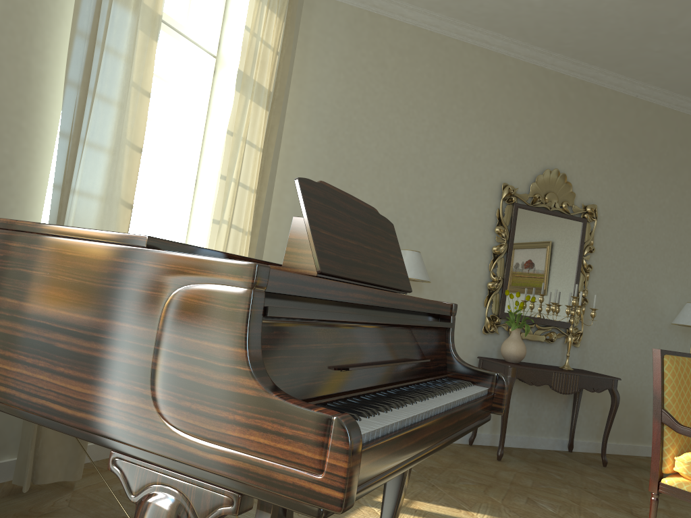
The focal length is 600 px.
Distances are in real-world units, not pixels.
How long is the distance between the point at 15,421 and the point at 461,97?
417cm

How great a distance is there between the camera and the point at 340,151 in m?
4.88

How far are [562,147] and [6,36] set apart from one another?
15.2 feet

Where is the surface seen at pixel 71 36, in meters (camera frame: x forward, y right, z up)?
(2.77, -1.27, 1.03)

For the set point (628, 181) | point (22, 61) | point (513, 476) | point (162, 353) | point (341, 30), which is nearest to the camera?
point (162, 353)

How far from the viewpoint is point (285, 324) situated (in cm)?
129

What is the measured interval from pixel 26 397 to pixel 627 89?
19.7 feet

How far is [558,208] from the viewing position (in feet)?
18.2

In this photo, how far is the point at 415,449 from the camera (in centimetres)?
149

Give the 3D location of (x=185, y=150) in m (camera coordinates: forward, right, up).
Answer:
(4.22, -1.12, 0.77)

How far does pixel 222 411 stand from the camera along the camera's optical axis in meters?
1.13

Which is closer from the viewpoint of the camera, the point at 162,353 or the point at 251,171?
the point at 162,353

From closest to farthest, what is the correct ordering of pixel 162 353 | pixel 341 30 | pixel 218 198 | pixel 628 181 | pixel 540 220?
1. pixel 162 353
2. pixel 218 198
3. pixel 341 30
4. pixel 540 220
5. pixel 628 181

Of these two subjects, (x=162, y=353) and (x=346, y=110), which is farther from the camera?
(x=346, y=110)

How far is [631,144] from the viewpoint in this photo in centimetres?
590

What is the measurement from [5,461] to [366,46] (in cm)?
389

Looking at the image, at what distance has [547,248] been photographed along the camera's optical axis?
18.0 ft

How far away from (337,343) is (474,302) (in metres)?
3.95

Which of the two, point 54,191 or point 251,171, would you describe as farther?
point 251,171

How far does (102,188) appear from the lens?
2.98m

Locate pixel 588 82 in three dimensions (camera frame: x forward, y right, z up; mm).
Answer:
(5727, 2322, 1689)

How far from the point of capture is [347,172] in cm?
490

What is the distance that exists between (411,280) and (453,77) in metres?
1.84
